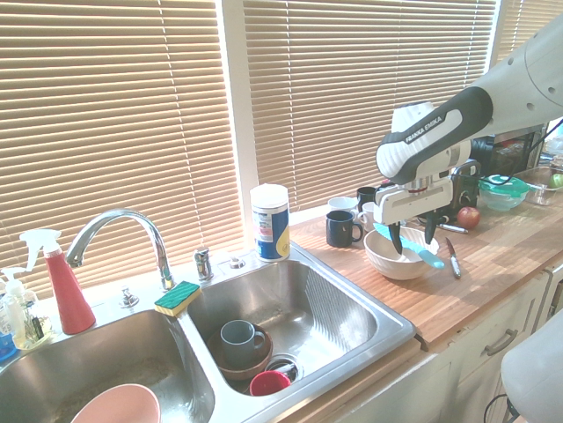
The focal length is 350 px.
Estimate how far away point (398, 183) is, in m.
0.654
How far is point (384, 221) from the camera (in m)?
0.788
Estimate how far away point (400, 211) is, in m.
0.792
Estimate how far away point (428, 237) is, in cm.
86.3
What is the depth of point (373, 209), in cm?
80.1
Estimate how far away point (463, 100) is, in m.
0.483
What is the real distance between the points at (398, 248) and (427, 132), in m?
0.363
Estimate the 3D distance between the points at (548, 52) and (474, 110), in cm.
9.8
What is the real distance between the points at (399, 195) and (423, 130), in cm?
24.4
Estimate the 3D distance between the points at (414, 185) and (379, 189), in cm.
7.4
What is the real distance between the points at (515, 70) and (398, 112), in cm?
28.7
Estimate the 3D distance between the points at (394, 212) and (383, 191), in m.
0.055
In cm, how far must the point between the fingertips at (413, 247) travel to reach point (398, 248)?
5.4
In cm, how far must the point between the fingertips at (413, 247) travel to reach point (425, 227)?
5.6
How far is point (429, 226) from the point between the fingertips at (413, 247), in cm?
6.5
